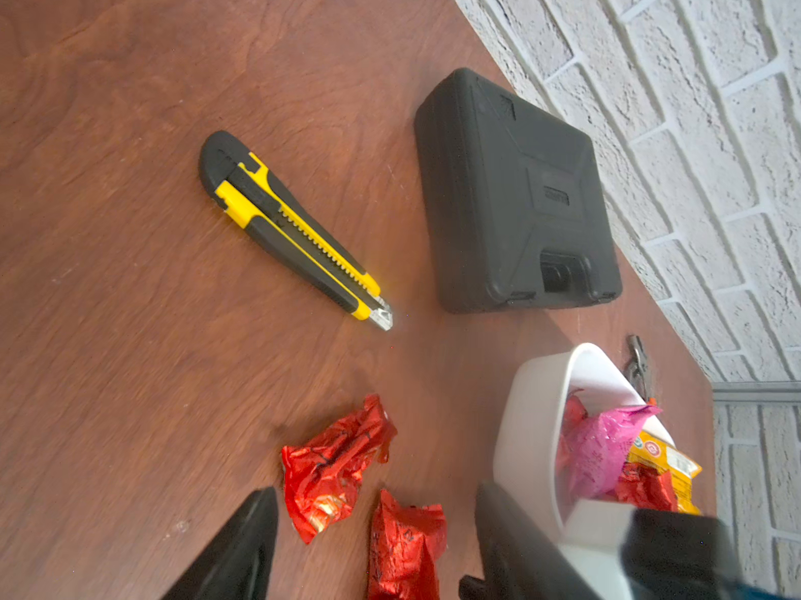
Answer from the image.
Would a small rightward shift of the gripper, as seen by the wrist camera, take it toward or away from the utility knife located at (292, 228)? Answer in JSON. Answer: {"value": "away from"}
Turn the image upside down: which of the crumpled red packet located at (334, 464) or the utility knife located at (292, 228) would now appear lower? Answer in JSON. Answer: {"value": "the utility knife"}
Suppose the gripper grabbed at its current spot and missed the utility knife located at (292, 228); from the camera's view, was the miss to the left or right of the utility knife located at (292, 228)? Answer in JSON. Answer: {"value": "right"}
